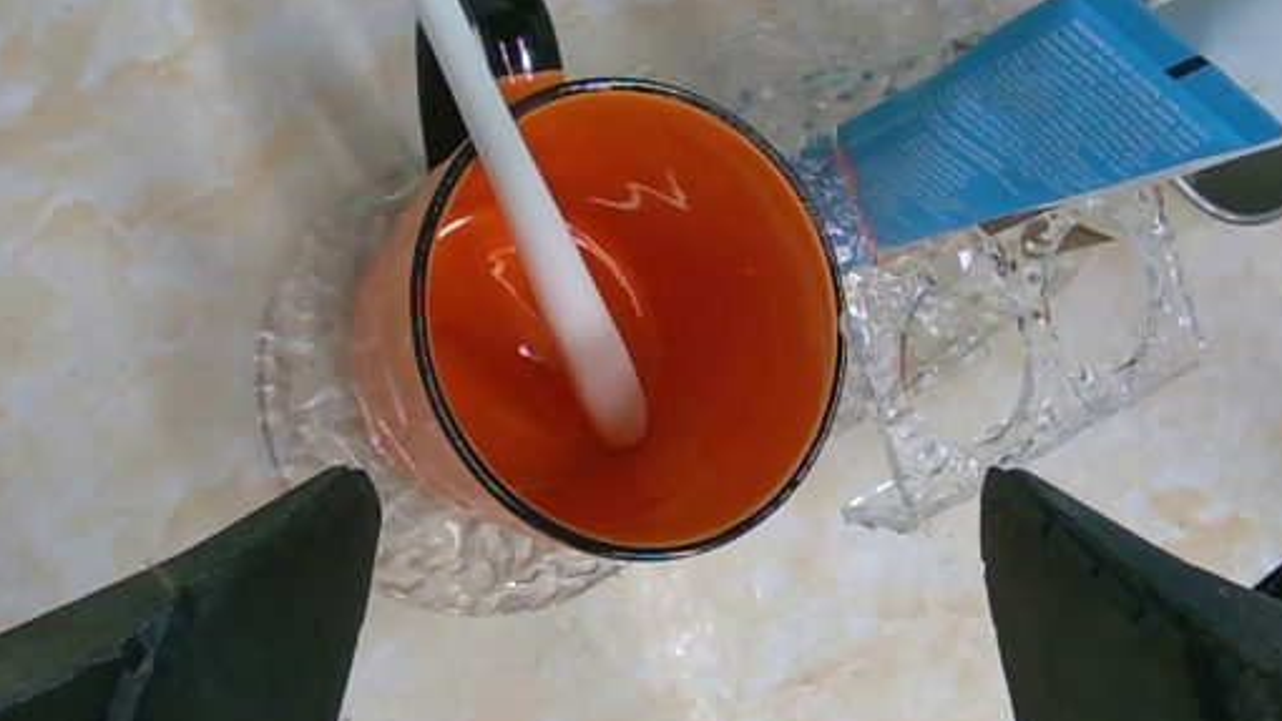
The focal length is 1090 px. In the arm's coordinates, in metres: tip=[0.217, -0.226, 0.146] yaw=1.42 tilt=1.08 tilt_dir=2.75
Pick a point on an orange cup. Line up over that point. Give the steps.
Orange cup: pixel (690, 212)
Spot straight below the gripper: (537, 505)
Error right in the image ~ 0.033 m
Error up in the image ~ 0.063 m
Image right, in the arm's axes = (cos(yaw), sin(yaw)) = (cos(1.42), sin(1.42)) = (0.150, 0.989)
Image up, in the arm's axes = (-sin(yaw), cos(yaw)) = (-0.989, 0.150)
Move = error right * image right + error up * image up = 0.033 * (0.150, 0.989) + 0.063 * (-0.989, 0.150) = (-0.057, 0.042) m
Goal = tip + move = (0.217, -0.226) + (-0.057, 0.042) = (0.160, -0.184) m
Length of the move = sqrt((-0.057)**2 + 0.042**2) = 0.071 m
Lined up to begin with (within 0.02 m)? 0.071 >= 0.02, so no
